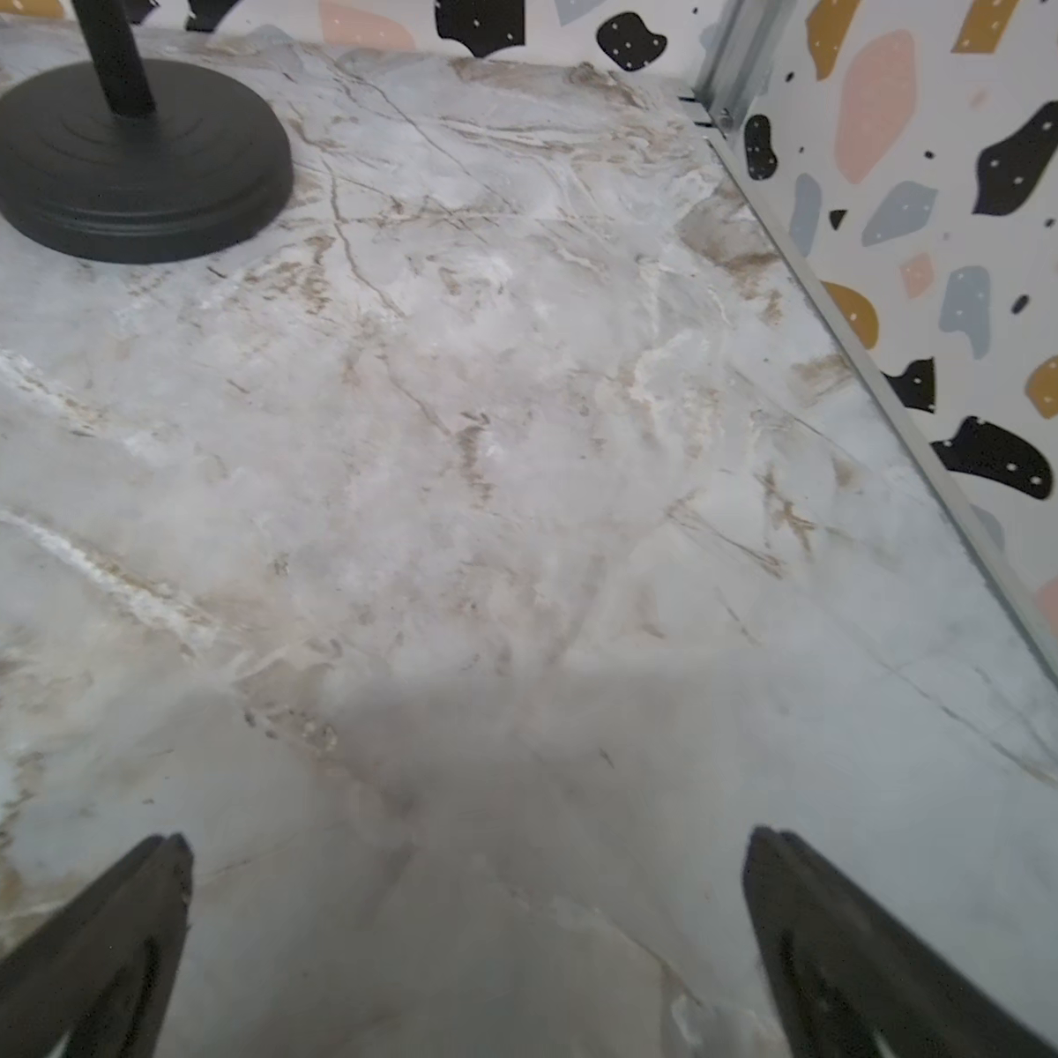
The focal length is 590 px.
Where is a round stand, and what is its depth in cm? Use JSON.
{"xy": [132, 154], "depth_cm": 21.3}
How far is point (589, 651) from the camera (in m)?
0.16
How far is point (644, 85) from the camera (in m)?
0.35
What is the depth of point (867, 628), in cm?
17.9
